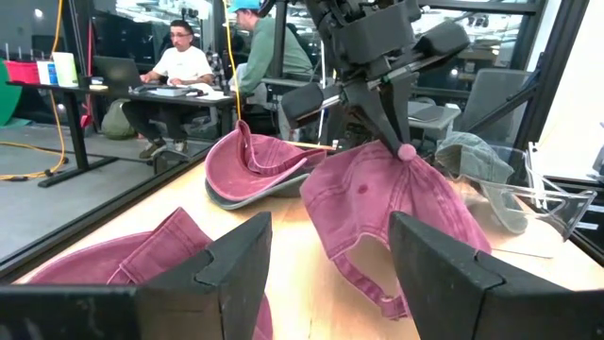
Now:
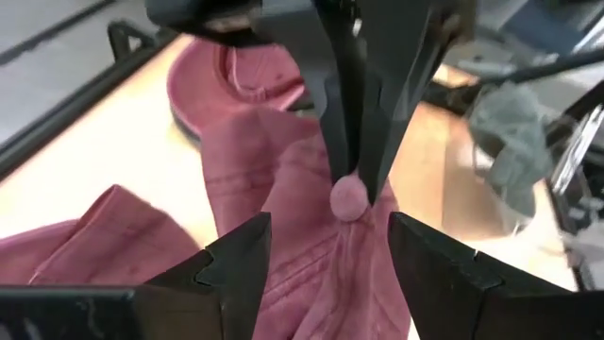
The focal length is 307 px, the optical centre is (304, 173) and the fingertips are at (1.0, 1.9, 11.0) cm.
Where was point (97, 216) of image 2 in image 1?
[168, 223]
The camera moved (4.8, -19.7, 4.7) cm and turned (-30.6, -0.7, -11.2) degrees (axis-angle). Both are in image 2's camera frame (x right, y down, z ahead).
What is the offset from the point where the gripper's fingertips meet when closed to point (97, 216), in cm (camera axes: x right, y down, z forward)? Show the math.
Match in image 1: (168, 223)
Lens distortion: small
With the camera's turn undone = (168, 223) rotated by (30.6, 0.7, 11.2) degrees = (171, 24)
Shift in y = 24 - 216 = -192 px
Pixels from centre = 24 - 173 = -149 px
Depth = (focal length · move down - pixels from centre · move ahead) / shift = (307 · (-19.7) - (-149) · 4.7) / (-192) = (-6047.9 - (-700.3)) / (-192) = -5347.6 / (-192) = 27.9 cm
Right of the camera ≈ -19.1 cm
Down from the camera ≈ 4.0 cm
From the fingertips = (right, down, depth) - fingertips = (-19.1, 4.0, 27.9) - (1.0, 1.9, 11.0) = (-20.1, 2.1, 16.9) cm
Would the fingertips close on that exact spot? no
